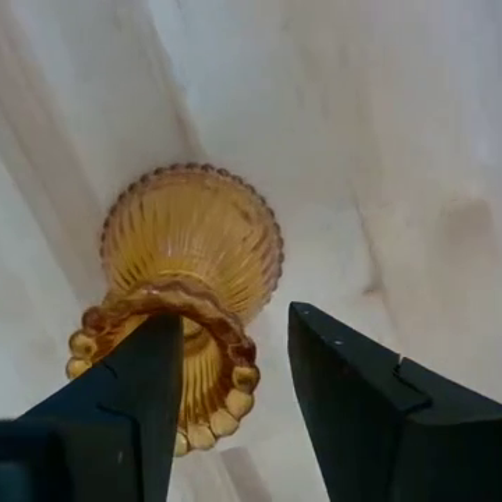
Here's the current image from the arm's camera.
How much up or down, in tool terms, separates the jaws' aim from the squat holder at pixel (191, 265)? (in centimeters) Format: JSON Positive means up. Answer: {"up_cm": 0.8}
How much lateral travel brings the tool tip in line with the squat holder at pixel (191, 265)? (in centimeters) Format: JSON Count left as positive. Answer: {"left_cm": 1.3}
